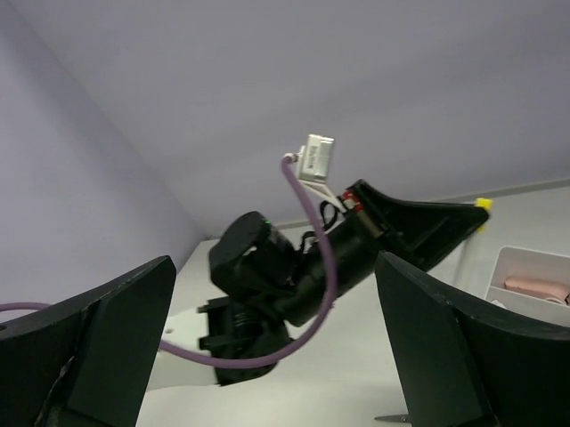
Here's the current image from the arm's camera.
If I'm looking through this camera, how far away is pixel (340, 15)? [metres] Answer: Approx. 0.587 metres.
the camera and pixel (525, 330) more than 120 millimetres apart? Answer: No.
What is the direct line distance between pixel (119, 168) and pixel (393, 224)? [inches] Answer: Approx. 32.8 inches.
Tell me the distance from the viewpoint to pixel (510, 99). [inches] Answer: Approx. 23.2 inches.
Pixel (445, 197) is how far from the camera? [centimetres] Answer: Approx. 76.5 centimetres.
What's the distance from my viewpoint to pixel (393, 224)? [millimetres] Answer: Approx. 304 millimetres.
